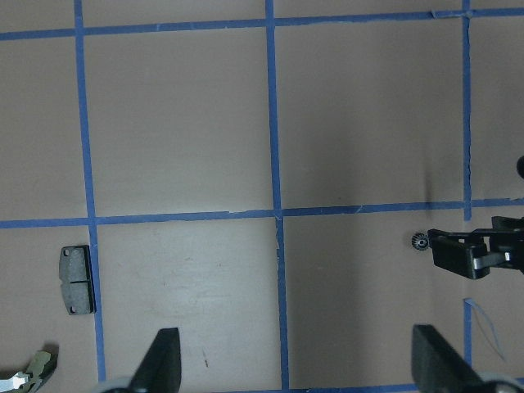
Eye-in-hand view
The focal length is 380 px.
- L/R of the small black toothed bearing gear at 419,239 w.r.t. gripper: Right.
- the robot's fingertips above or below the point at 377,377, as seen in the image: Above.
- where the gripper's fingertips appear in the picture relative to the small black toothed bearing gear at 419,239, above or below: Below.
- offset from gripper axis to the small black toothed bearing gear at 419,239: 18.3 centimeters right, 3.2 centimeters down.
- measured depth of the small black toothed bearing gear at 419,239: 48.4 centimeters.
